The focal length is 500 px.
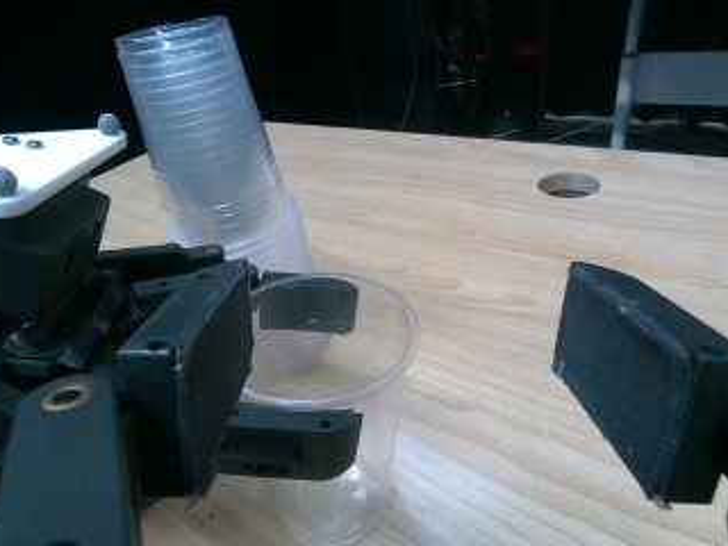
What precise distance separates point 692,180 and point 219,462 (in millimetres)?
423

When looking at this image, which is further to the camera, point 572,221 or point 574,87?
point 574,87

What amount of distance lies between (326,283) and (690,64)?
5.352ft

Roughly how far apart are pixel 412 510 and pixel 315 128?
1.796ft

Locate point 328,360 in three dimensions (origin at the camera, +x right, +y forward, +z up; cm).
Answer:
(-1.5, 20.7, -3.7)

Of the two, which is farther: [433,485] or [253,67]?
[253,67]

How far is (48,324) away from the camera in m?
0.15

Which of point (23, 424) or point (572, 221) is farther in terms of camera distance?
point (572, 221)

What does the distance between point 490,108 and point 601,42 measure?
1.497ft

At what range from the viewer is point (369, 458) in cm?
17.9

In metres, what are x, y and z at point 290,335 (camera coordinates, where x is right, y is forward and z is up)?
(-0.030, 0.202, -0.026)

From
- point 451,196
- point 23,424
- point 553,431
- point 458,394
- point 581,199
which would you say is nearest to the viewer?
point 23,424

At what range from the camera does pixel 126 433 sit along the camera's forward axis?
6.2 cm

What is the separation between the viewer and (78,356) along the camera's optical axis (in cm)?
14.8

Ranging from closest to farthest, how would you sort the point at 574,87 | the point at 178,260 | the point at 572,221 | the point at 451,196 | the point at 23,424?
the point at 23,424 < the point at 178,260 < the point at 572,221 < the point at 451,196 < the point at 574,87

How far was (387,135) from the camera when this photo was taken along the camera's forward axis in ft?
1.96

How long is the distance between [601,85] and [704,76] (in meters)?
0.57

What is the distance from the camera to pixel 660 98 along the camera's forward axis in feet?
4.90

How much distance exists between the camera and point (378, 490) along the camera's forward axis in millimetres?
195

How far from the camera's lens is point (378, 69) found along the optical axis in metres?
1.56

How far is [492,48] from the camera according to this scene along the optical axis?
198.7 centimetres

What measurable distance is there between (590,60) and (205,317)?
7.195ft

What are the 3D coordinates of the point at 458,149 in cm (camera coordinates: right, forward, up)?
(10.1, 53.0, 13.2)
